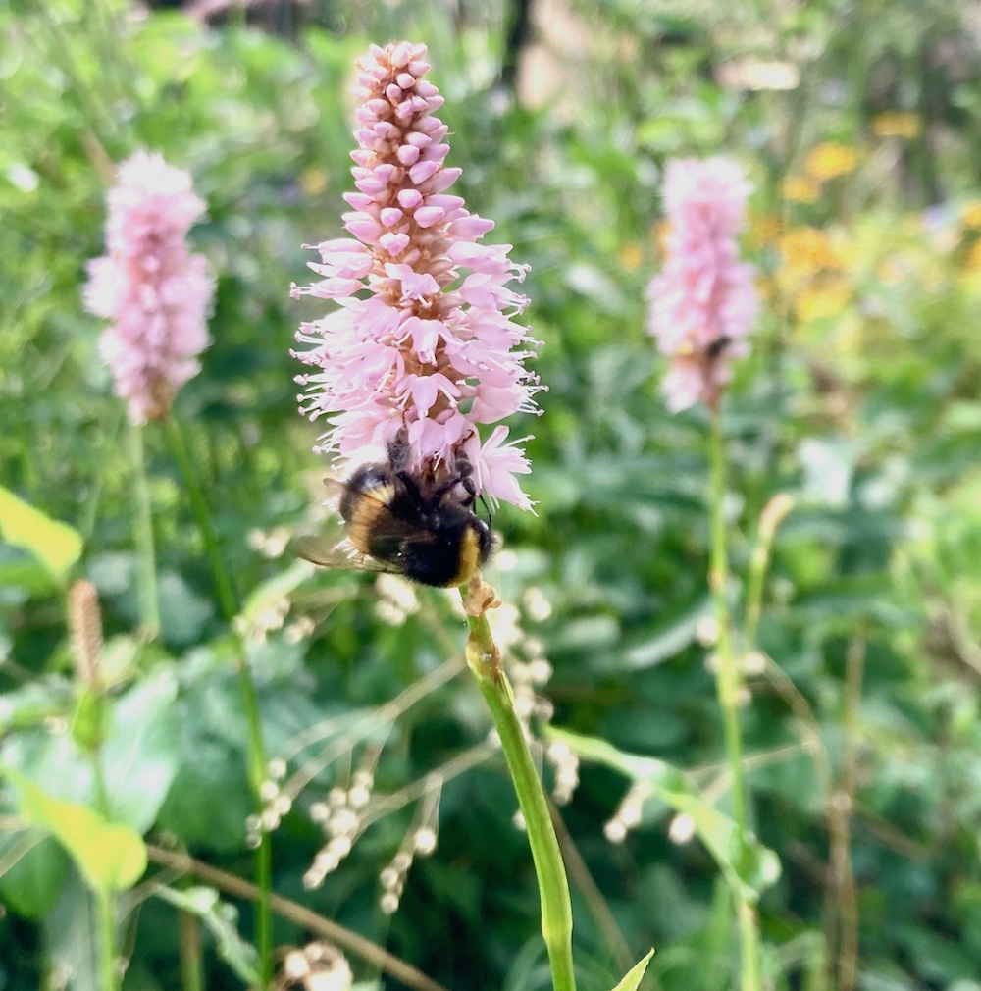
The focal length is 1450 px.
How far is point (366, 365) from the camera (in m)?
0.149
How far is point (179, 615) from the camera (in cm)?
27.0
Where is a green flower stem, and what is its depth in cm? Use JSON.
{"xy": [248, 703], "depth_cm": 20.8}
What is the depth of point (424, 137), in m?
0.144
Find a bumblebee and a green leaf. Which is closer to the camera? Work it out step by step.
Bumblebee: pixel (406, 524), depth ~ 14.9 cm
Green leaf: pixel (692, 807), depth ~ 17.2 cm
Comparison: 14.9 < 17.2
Closer: bumblebee
